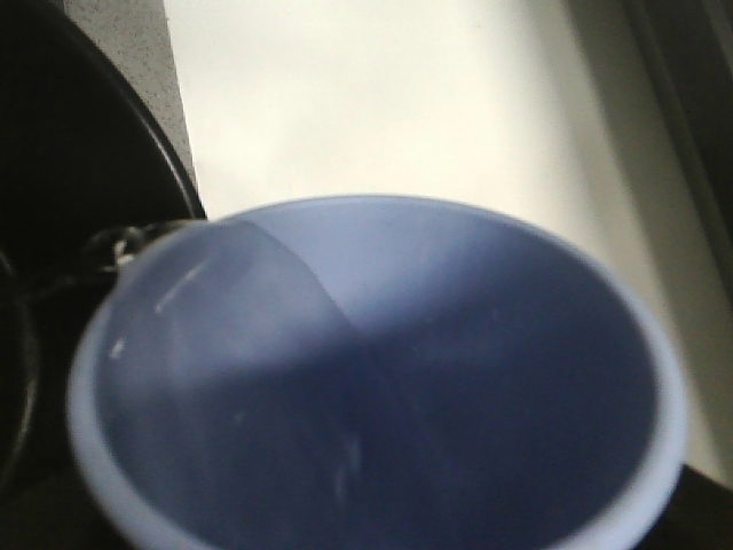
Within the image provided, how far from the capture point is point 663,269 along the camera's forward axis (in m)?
0.300

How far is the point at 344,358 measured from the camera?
0.446 ft

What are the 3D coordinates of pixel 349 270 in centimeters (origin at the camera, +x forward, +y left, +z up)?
(13.3, 0.5, -0.2)

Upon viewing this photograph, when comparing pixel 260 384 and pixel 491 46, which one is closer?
pixel 260 384

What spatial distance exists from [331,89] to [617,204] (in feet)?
0.670

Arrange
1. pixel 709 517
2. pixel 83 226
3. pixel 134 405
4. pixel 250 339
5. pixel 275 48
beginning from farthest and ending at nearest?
pixel 275 48
pixel 83 226
pixel 250 339
pixel 134 405
pixel 709 517

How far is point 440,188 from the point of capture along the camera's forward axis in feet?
1.165

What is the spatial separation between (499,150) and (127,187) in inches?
8.91

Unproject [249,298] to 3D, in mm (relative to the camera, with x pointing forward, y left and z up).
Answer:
(120, 26, -8)

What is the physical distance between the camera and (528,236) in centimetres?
11.5

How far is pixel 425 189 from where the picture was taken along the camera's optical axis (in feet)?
1.178

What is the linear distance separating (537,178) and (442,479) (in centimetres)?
24.3

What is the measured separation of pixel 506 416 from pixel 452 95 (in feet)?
0.905

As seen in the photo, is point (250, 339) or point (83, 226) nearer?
point (250, 339)

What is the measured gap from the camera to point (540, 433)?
0.110m

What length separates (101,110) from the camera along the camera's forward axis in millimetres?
174

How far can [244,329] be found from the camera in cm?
11.9

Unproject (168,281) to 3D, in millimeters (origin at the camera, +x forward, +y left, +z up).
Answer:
(104, 37, -3)

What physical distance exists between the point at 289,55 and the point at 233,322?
33.9 cm

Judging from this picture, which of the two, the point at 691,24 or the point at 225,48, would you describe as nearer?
the point at 691,24

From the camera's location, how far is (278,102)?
0.412m

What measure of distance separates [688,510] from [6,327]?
22.1 centimetres

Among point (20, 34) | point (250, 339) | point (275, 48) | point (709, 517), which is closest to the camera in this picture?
point (709, 517)
